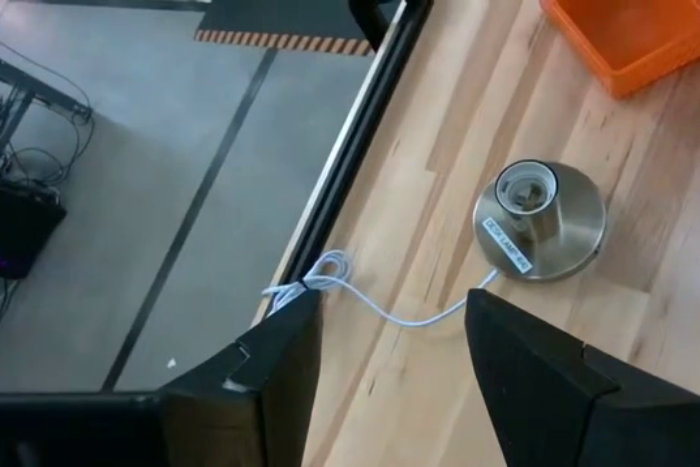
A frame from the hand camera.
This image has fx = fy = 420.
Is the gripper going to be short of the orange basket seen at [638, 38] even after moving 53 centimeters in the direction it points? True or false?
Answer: False
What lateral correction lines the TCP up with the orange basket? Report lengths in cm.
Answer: Right: 21.8 centimeters
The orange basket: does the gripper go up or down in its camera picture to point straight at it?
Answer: Up
